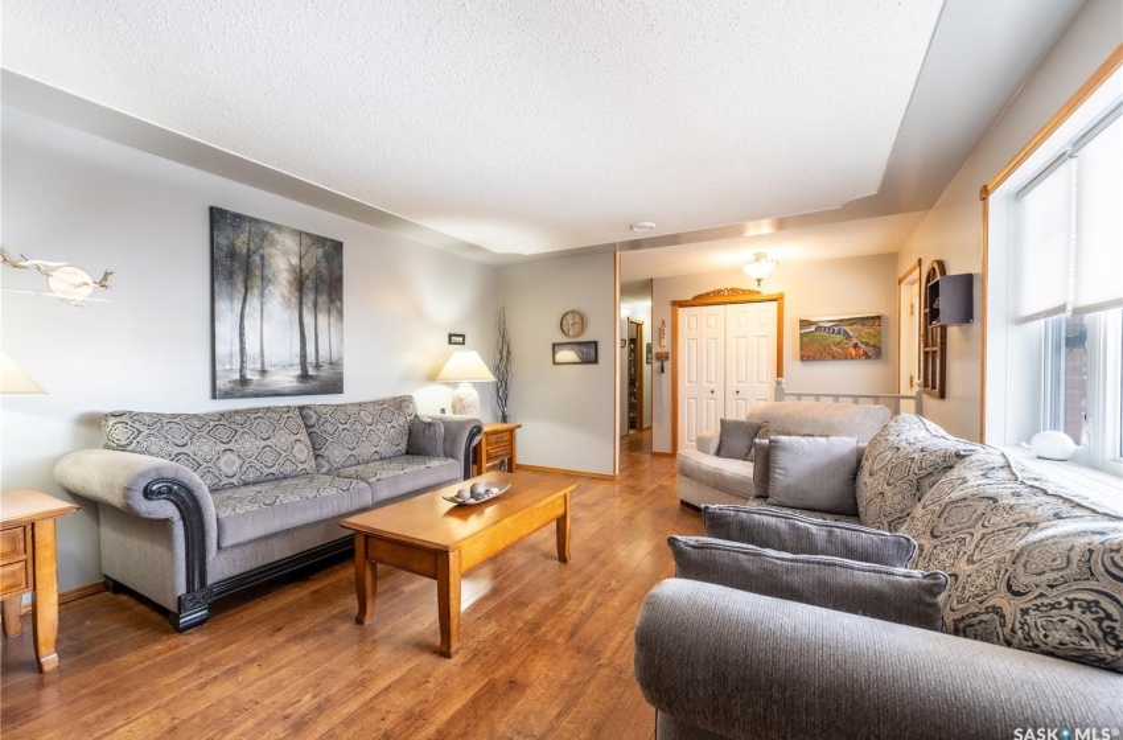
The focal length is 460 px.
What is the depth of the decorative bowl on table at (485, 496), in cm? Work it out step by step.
Edges: (452, 504), (510, 484)
Physical size ~ 31.8 cm
Size in the image = sqrt((510 - 452)**2 + (504 - 484)**2) = 61 px
Distance = focal length * physical size / size in the image = 460 * 31.8 / 61 = 239.8 cm
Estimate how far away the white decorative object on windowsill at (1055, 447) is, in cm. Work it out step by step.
Edges: (1029, 442), (1076, 448)
Physical size ~ 19.1 cm
Size in the image = sqrt((1076 - 1029)**2 + (448 - 442)**2) = 47 px
Distance = focal length * physical size / size in the image = 460 * 19.1 / 47 = 186.9 cm
